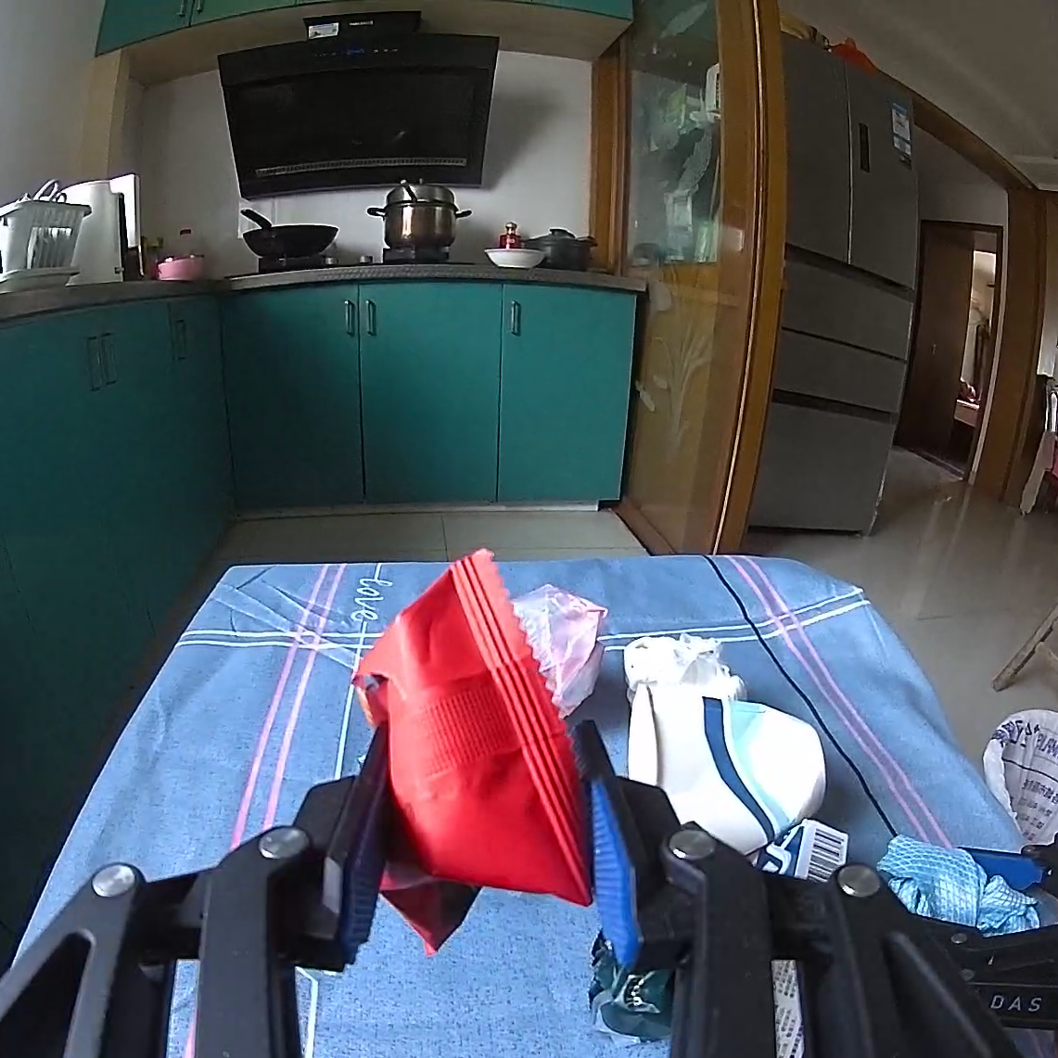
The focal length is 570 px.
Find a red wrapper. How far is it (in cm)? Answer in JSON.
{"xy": [484, 743], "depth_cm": 10.2}
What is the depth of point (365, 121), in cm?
137.5
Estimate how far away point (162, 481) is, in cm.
112.2
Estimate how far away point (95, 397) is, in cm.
79.7
